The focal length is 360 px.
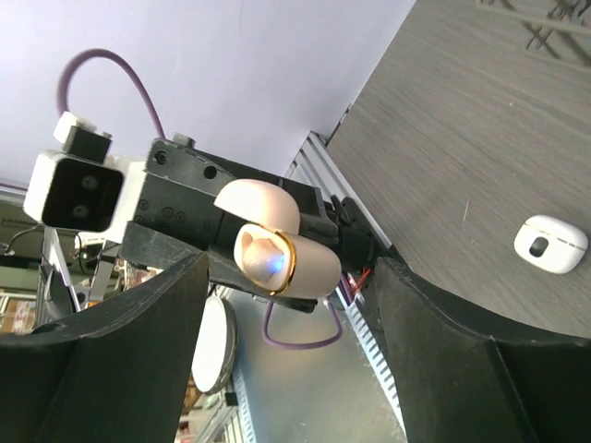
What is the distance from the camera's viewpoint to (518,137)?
0.375 metres

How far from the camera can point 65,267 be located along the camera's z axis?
593 millimetres

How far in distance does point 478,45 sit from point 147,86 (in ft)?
1.626

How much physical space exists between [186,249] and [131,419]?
12.0 cm

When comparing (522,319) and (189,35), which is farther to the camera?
(189,35)

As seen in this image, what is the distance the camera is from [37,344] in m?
0.052

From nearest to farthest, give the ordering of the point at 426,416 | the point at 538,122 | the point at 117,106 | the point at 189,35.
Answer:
the point at 426,416
the point at 538,122
the point at 189,35
the point at 117,106

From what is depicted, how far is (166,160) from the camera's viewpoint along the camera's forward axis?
0.203m

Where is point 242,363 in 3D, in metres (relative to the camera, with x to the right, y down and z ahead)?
(-0.117, 0.306, 0.774)

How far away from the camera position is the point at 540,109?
361mm

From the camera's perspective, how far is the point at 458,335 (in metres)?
0.074

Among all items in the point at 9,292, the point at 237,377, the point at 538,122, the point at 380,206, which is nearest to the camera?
the point at 538,122

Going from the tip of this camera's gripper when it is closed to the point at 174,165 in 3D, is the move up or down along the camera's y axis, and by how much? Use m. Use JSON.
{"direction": "up", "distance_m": 0.049}

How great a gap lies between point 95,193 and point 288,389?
0.516m

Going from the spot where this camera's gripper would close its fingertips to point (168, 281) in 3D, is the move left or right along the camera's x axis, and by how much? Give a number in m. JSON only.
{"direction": "left", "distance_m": 0.036}

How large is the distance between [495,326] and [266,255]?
8.2cm

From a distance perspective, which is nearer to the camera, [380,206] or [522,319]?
[522,319]

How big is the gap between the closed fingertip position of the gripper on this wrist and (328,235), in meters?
0.020

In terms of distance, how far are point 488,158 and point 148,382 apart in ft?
1.355

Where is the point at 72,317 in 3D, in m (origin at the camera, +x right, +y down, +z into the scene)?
(-0.052, 0.022, 0.082)

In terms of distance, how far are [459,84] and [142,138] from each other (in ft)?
1.701

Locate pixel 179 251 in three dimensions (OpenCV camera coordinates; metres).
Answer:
(-0.064, 0.017, 0.198)

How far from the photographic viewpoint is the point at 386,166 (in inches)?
21.01

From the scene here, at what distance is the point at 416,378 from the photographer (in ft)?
0.328

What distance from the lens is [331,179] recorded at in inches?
25.15

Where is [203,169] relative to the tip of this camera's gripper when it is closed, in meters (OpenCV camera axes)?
(-0.048, -0.046, 0.047)
